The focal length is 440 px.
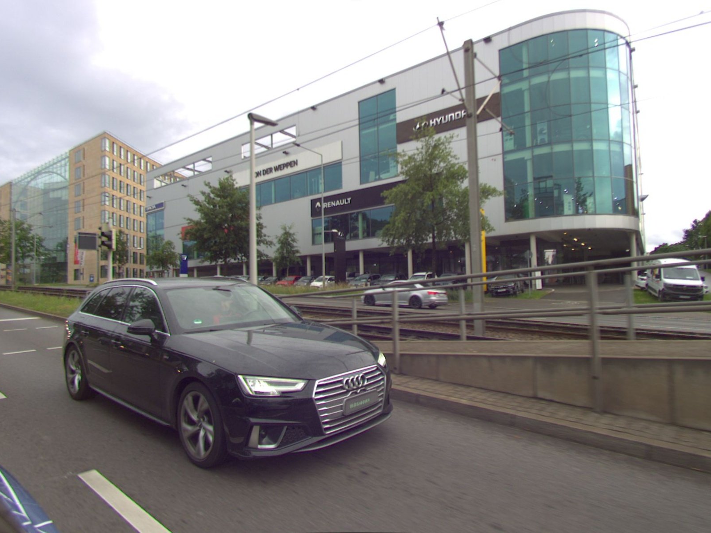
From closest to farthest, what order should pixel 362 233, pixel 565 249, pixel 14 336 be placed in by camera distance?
1. pixel 14 336
2. pixel 565 249
3. pixel 362 233

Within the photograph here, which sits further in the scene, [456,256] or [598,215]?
[456,256]

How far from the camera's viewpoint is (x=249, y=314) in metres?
5.44

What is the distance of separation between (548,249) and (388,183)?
2064 cm

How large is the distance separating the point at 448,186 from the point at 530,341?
18.4 metres

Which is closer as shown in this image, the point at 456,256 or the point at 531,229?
the point at 531,229

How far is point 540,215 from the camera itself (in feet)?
113

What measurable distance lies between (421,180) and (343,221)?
30090 millimetres

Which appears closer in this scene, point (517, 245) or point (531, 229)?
point (531, 229)

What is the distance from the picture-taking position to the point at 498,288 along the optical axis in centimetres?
3103

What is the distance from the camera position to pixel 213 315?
513 cm

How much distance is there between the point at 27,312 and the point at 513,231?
3185cm

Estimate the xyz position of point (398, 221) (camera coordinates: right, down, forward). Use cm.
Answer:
(256, -258, 2635)

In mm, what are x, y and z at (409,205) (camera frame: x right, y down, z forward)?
(3358, -3654, 27267)

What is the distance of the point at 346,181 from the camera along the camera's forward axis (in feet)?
156

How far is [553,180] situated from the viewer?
34.1m

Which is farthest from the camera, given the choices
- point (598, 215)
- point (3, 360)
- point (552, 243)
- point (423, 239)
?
point (552, 243)

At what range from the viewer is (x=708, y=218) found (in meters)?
75.9

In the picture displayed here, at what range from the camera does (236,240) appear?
43.0m

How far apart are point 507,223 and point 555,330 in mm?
25364

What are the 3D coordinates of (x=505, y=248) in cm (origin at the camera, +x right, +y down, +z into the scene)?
(1552, -183, 4563)

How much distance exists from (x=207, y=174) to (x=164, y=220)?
524 inches

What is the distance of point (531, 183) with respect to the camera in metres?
35.1
